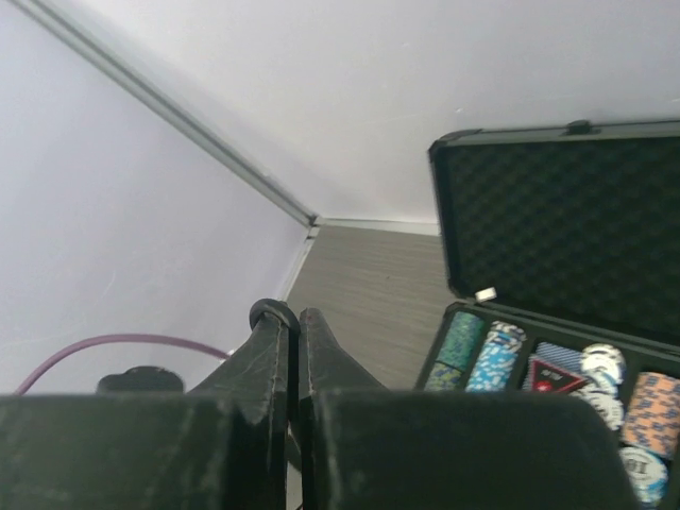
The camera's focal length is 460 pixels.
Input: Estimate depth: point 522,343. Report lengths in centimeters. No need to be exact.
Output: 54 centimeters.
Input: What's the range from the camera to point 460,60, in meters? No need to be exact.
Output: 0.45 meters.
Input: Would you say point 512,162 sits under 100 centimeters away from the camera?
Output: Yep.
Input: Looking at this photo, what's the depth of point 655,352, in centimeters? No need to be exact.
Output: 46 centimeters.
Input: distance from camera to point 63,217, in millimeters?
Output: 692 millimeters.
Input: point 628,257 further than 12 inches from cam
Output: Yep.
